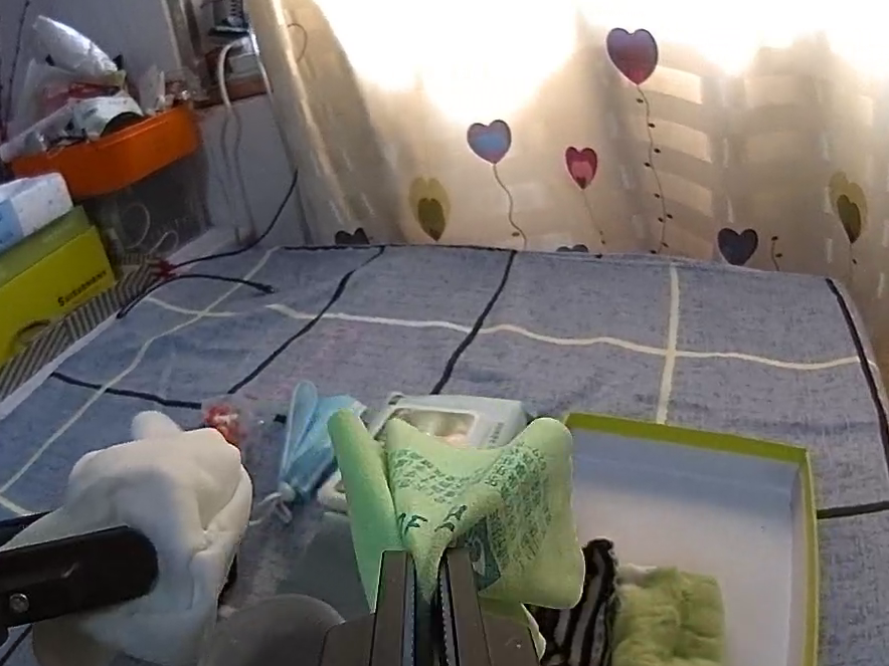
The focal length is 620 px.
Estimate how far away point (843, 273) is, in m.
0.560
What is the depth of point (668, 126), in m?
0.571
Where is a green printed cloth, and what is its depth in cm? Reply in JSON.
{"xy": [470, 499], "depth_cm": 13.2}
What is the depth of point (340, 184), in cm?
69.4
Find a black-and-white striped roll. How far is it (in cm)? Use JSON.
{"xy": [595, 610], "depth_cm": 25.8}
